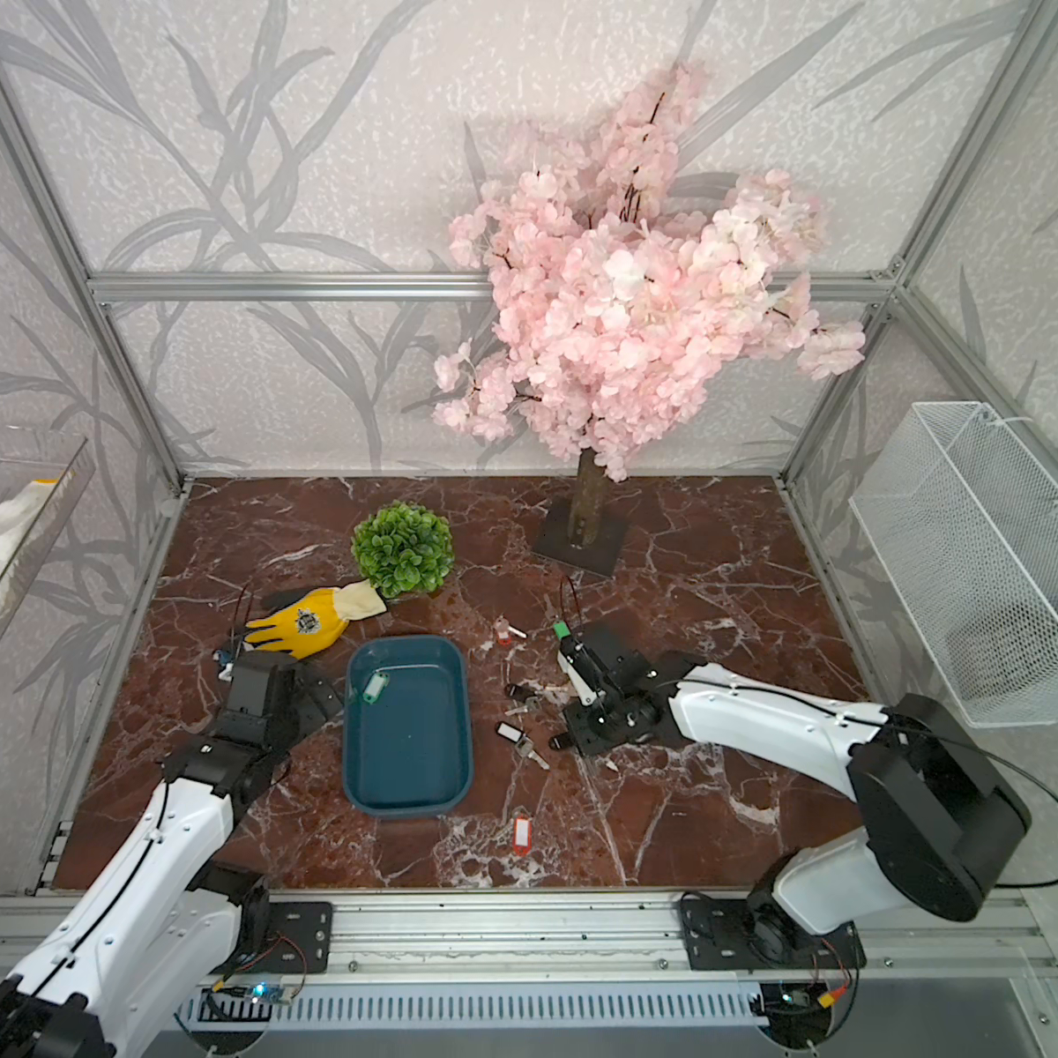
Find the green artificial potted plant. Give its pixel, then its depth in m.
(404, 547), 0.953 m
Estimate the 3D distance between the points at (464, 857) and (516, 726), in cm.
18.6
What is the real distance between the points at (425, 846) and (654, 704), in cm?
37.4
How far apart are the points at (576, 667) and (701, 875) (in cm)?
31.9
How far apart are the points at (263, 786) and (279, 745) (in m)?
0.07
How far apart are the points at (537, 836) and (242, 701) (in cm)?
42.5
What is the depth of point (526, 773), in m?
0.88
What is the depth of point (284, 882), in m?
0.79
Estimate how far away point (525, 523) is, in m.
1.17
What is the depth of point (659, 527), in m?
1.16
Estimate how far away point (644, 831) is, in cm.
83.0
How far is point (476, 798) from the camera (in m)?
0.86
